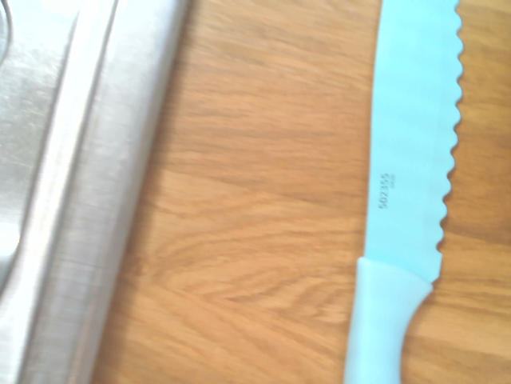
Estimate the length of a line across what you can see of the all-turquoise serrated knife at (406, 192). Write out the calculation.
Actual size: about 3.4 cm
Edges: (369, 188), (444, 196)
Apparent size = sqrt((444 - 369)^2 + (196 - 188)^2) = 75 px
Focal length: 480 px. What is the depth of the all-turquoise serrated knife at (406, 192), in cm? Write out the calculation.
Depth = focal length * actual size / apparent size = 480 * 3.4 / 75 = 21.8 cm
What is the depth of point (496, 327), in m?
0.228
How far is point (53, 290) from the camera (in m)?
0.200
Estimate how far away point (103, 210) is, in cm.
20.2
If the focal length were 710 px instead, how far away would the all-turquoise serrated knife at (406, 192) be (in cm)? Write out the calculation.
Depth = focal length * actual size / apparent size = 710 * 3.4 / 75 = 32.2 cm
